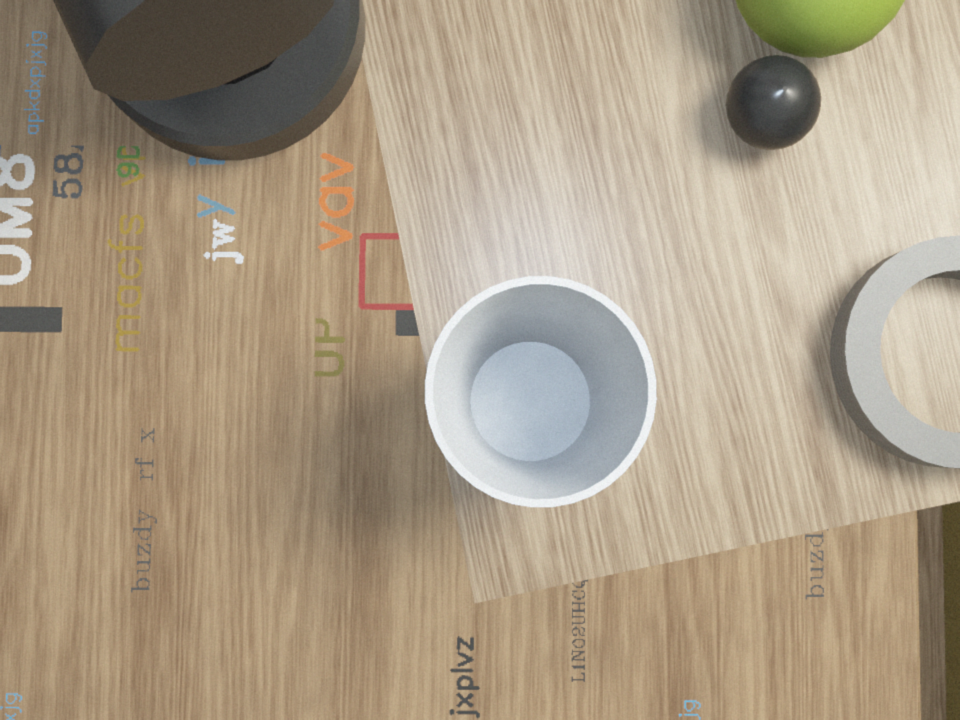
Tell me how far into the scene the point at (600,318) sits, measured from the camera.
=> roughly 47.3 centimeters
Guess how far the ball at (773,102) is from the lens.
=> roughly 52.7 centimeters
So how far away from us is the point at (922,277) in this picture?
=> roughly 53.9 centimeters
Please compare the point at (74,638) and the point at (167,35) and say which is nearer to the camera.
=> the point at (167,35)
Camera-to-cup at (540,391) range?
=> roughly 55.6 centimeters
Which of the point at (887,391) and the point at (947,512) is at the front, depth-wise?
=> the point at (887,391)
